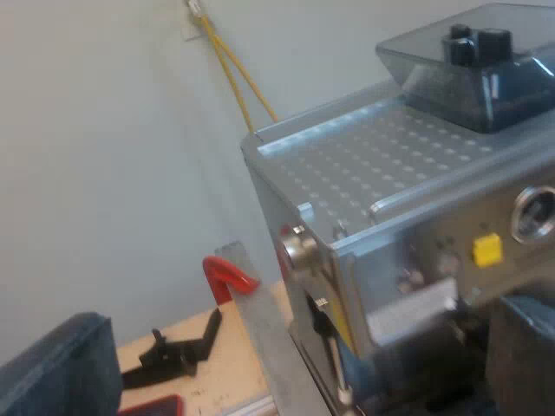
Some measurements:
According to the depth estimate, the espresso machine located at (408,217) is 34 centimetres from the camera.
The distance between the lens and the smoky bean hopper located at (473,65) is 39 centimetres.
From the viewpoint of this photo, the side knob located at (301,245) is 39 centimetres away.
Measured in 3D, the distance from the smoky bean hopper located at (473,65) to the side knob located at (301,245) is 18 centimetres.
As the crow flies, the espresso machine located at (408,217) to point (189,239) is 60 centimetres.
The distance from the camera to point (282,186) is 42 centimetres.
